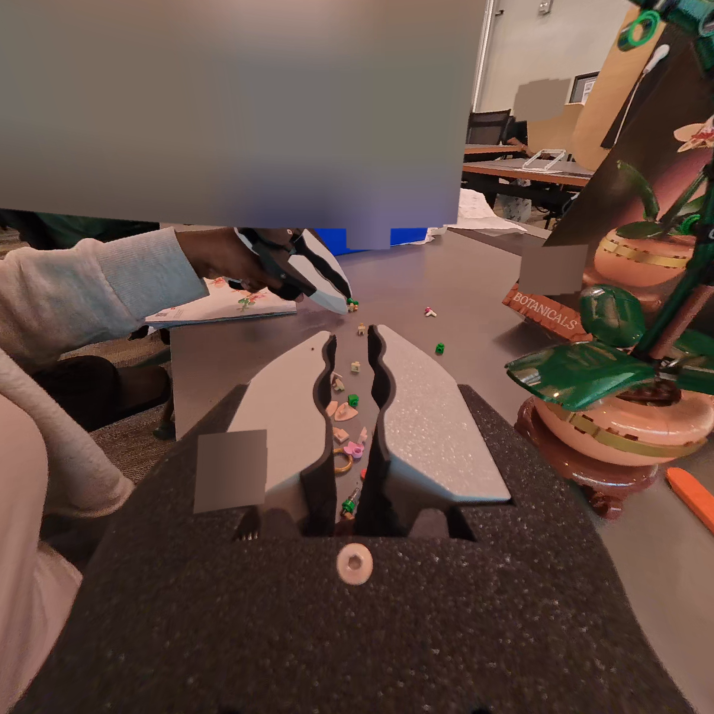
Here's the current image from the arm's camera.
### Along the viewing direction, how far away is the booklet at x=231, y=305?
(A) 11.1 cm
(B) 38.4 cm
(C) 20.7 cm
(B)

### Hey, which is nearer the camera, the brick-built potted plant at x=618, y=425 or the spot at pixel x=116, y=269?
(A) the spot at pixel x=116, y=269
(B) the brick-built potted plant at x=618, y=425
(B)

### Where along the depth axis is the spot at pixel x=527, y=55, counting from the camera?
(A) 52.9 cm
(B) 206.6 cm
(C) 104.5 cm
(D) 408.5 cm
(D)

### What is the depth value of the spot at pixel x=697, y=169?
(A) 21.6 cm
(B) 12.0 cm
(C) 69.8 cm
(D) 38.8 cm
(A)

### What is the distance between the camera and the spot at pixel x=577, y=39?
(A) 361.3 cm
(B) 223.0 cm
(A)

### Note to self: check how much farther the spot at pixel x=86, y=447 is from the camera than the spot at pixel x=464, y=405.
(A) 12.7 cm
(B) 6.4 cm
(A)

### What distance is the spot at pixel x=659, y=95 from the camera at?
(A) 141.1 cm
(B) 43.4 cm
(C) 78.3 cm
(D) 24.1 cm
(D)

